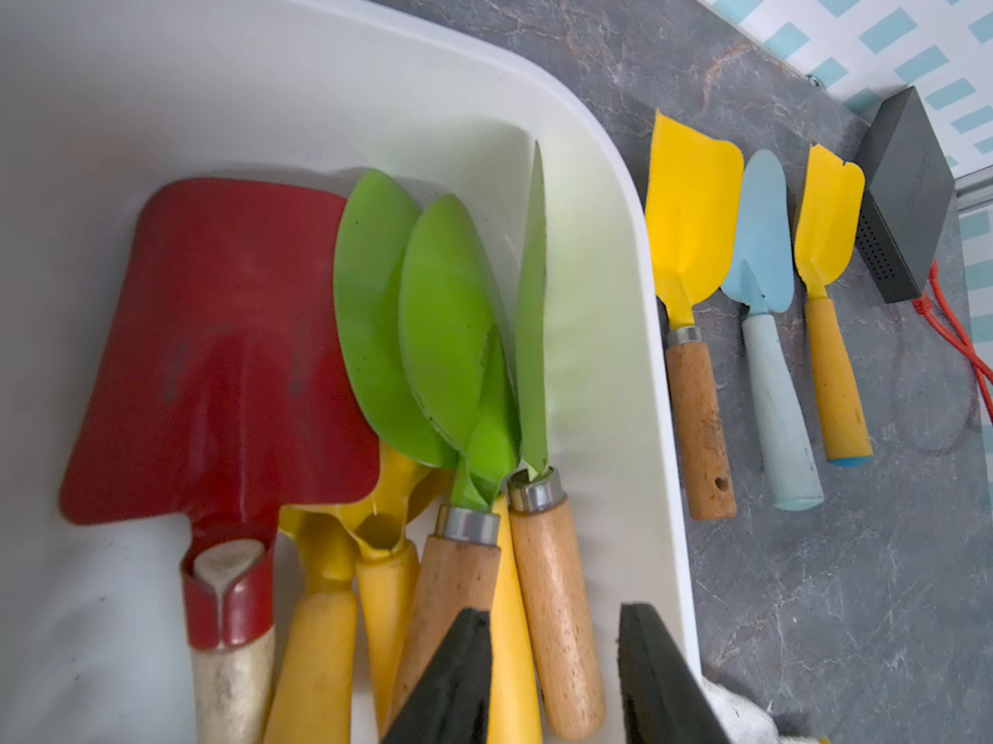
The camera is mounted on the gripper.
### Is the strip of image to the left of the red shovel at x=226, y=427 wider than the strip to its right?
No.

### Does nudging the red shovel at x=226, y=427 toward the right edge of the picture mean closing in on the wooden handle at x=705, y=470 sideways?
Yes.

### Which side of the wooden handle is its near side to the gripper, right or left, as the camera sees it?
Left.

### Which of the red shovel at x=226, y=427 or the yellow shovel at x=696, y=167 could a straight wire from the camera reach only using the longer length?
The yellow shovel.

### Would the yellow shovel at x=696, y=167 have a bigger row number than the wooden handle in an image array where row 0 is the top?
No.

